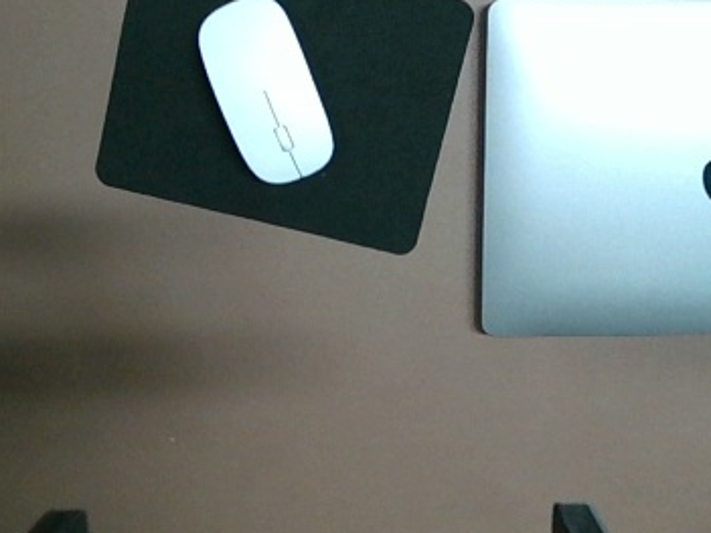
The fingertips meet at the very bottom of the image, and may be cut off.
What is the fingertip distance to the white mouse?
The white mouse lies roughly 13.4 inches from the fingertips.
